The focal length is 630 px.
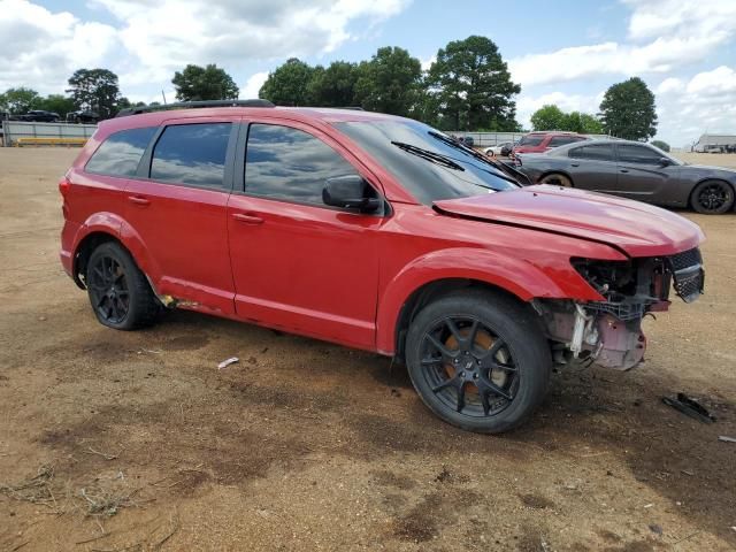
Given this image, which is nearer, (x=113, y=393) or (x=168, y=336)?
(x=113, y=393)

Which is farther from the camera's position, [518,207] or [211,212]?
[211,212]

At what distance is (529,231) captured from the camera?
10.5 ft

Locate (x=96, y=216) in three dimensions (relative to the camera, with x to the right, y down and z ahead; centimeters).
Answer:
(-218, -47, 504)

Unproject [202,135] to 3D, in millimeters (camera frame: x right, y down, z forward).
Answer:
(-1182, -1009, 4508)

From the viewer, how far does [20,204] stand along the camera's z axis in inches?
504

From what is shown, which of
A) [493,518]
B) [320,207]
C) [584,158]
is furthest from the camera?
[584,158]

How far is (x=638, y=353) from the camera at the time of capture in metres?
3.23

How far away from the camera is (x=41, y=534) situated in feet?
8.48

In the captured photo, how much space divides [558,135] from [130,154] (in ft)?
56.9

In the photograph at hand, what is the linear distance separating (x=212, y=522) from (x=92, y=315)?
358 cm

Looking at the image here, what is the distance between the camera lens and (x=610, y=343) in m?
3.20

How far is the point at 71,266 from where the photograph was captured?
533cm

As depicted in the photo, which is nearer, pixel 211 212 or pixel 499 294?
pixel 499 294

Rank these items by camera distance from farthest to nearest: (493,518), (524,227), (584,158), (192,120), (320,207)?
(584,158)
(192,120)
(320,207)
(524,227)
(493,518)

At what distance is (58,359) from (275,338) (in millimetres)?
1582

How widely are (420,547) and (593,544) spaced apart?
72cm

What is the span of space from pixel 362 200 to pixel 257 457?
149cm

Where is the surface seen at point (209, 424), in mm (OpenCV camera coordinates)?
(-899, 847, 3580)

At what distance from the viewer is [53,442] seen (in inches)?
132

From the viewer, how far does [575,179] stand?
41.6ft

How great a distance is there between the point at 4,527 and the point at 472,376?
2.29m

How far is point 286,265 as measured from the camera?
3984 mm
